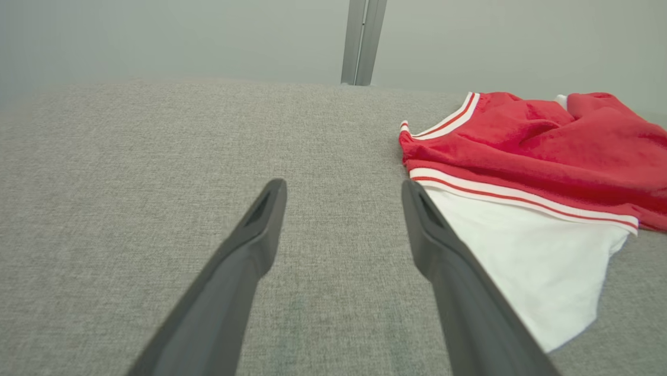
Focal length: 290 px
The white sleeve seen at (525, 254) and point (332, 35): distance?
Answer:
56.4 centimetres.
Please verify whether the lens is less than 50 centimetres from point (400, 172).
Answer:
Yes.
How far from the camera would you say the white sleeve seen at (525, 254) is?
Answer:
17.7 centimetres.
